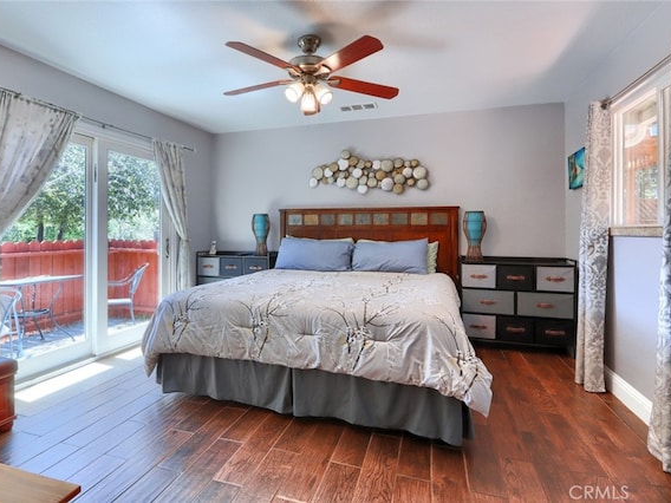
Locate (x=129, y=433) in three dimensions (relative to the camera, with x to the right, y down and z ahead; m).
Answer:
(-1.20, 1.06, 2.03)

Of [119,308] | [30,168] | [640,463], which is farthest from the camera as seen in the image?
[119,308]

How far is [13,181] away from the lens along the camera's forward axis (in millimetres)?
2512

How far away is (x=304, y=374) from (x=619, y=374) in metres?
2.24

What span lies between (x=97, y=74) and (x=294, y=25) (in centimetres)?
190

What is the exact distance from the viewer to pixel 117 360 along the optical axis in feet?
10.7

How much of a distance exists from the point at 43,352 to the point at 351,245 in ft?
9.81

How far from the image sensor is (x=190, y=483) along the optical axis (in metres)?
1.63

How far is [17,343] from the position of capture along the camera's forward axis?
9.05ft

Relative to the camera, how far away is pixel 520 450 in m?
1.94

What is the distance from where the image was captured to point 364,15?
87.3 inches

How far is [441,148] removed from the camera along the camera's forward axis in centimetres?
418

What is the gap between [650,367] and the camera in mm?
2229

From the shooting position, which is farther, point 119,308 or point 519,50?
point 119,308

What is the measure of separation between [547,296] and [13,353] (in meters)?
4.66

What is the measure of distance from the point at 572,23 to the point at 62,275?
4.36m

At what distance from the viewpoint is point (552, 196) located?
12.8 feet

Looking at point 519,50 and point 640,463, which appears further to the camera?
point 519,50

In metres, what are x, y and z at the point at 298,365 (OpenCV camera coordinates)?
(-0.23, 0.68, 2.13)

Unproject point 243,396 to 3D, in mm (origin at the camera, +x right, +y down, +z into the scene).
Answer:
(-612, 962, 2346)

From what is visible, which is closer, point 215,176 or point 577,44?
point 577,44

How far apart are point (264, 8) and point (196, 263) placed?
3253 mm

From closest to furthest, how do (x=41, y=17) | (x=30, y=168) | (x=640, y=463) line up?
(x=640, y=463) → (x=41, y=17) → (x=30, y=168)
